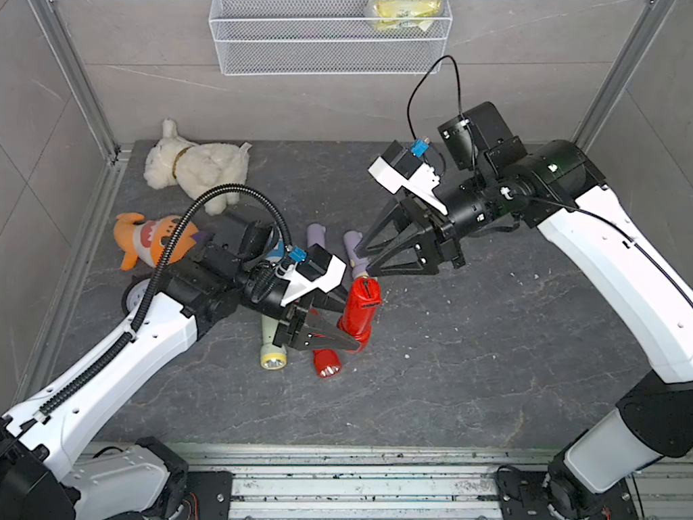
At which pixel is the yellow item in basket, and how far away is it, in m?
(393, 12), 0.864 m
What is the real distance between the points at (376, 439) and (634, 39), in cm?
93.6
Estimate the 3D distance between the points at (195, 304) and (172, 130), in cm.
73.9
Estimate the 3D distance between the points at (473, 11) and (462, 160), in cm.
55.5
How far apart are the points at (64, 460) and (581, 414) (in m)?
0.793
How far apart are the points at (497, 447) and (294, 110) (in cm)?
79.8
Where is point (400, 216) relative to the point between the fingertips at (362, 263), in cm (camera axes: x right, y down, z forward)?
4.6, -5.3, 1.2
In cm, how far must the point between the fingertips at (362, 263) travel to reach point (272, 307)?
12.9
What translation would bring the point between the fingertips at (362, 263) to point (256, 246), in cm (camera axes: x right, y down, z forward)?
-12.6, -1.5, 3.6
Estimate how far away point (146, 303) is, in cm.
52.1
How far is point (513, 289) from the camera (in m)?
0.977
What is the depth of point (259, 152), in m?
1.224
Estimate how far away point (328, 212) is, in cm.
111.2
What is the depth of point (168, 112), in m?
1.191
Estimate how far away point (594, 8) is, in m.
0.991
